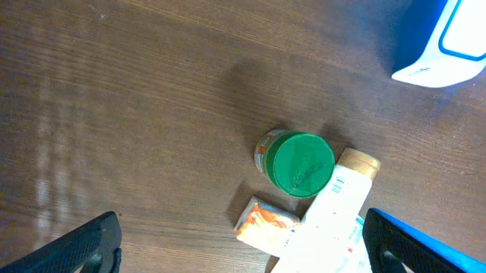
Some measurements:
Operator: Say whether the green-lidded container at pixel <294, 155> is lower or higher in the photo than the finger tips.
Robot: The green-lidded container at pixel <294, 155> is higher in the photo.
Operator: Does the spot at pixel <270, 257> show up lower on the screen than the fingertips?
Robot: Yes.
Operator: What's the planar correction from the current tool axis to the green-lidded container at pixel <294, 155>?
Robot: Move 5.0 centimeters right and 5.1 centimeters down.
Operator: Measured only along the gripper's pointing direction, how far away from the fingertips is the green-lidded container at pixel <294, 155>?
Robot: Approximately 13.9 centimeters.
